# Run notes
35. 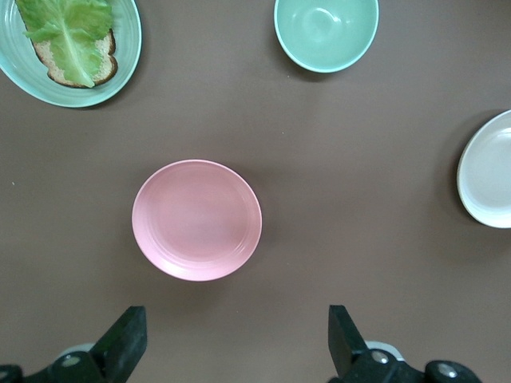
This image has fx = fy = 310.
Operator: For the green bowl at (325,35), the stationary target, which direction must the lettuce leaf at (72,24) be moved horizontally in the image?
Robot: Right
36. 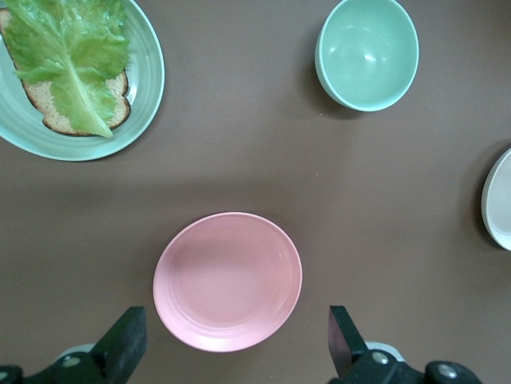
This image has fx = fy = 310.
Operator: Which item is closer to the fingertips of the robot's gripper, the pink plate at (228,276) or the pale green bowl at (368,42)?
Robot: The pink plate
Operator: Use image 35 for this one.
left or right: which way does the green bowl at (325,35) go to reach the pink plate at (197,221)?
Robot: Left
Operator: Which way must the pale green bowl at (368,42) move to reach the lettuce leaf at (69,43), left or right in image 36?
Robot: Left
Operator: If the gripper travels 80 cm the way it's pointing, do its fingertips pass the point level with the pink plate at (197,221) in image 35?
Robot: Yes
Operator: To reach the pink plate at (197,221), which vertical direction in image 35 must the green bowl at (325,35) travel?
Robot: Down
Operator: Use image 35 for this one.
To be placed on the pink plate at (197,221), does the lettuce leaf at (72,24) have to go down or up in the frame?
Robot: Down
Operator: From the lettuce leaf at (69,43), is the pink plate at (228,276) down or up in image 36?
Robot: Down
